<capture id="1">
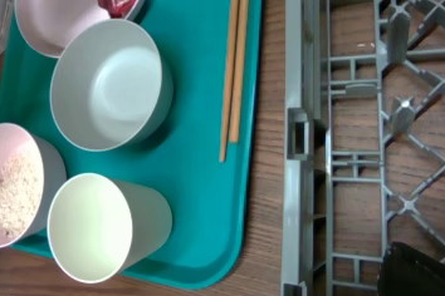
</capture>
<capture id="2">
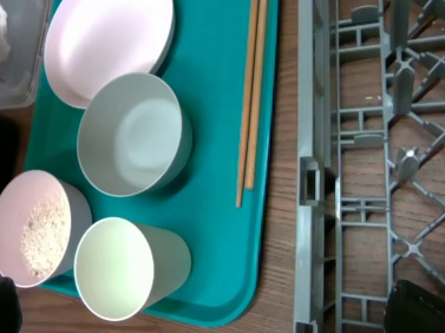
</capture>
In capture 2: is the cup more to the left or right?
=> left
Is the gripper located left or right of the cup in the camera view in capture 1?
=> right
